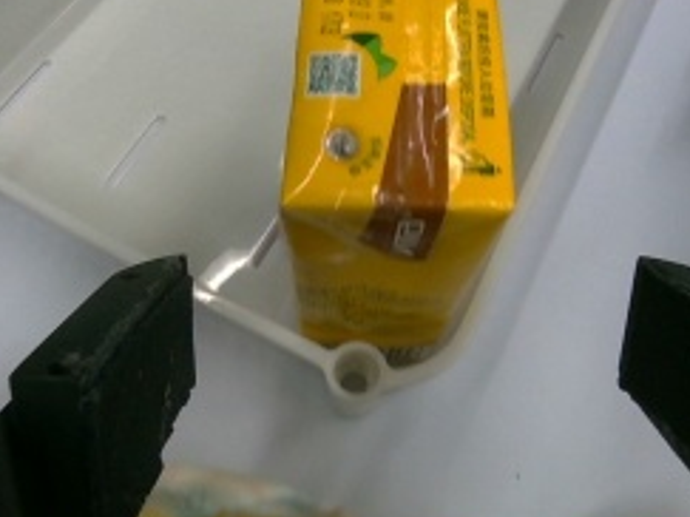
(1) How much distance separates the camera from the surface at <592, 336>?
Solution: Approximately 20.9 centimeters.
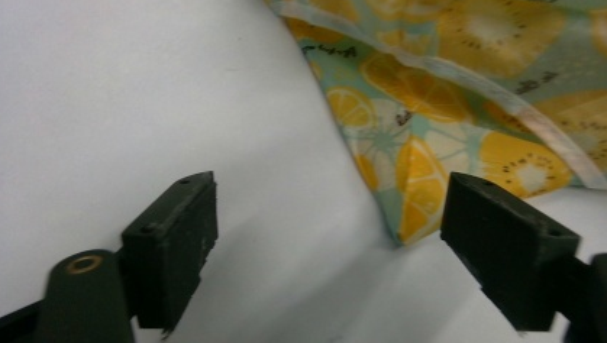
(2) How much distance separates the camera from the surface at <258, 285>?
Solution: Approximately 11.0 centimeters.
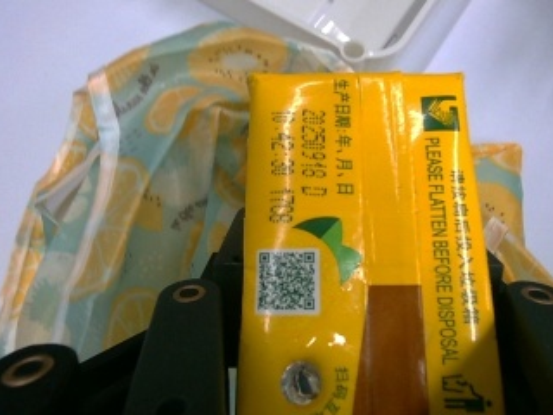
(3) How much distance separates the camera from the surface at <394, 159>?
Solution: Approximately 7.7 centimeters.
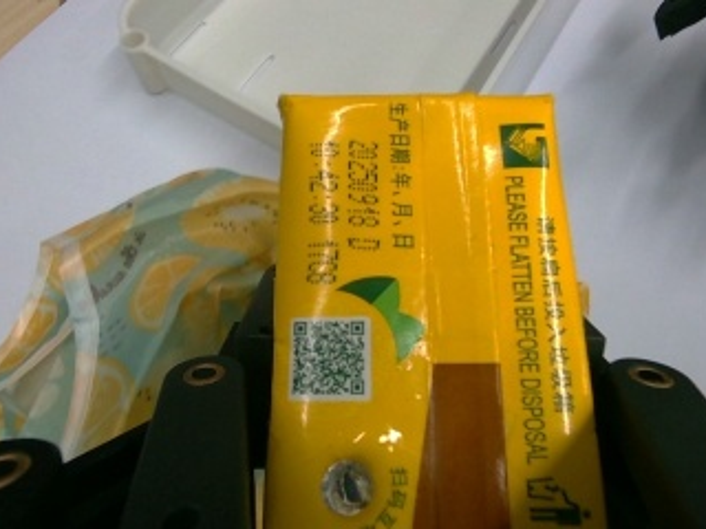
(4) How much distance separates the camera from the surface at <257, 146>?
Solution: Approximately 28.7 centimeters.
